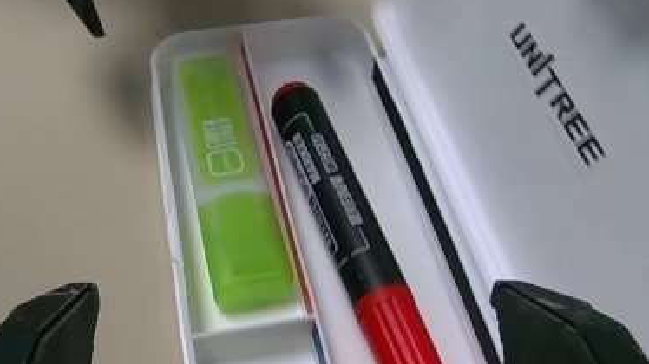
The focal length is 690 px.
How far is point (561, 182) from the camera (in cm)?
17.9
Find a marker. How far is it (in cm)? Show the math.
Position in the image: (386, 311)
Edge pixels: (331, 254), (380, 233)
Apparent span = sqrt((380 - 331)^2 + (254 - 233)^2) = 53 px
Real span ≈ 1.6 cm
Distance from the camera = focal length * real span / apparent span = 690 * 1.6 / 53 = 20.8 cm
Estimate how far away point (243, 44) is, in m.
0.263
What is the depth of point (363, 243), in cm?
20.5
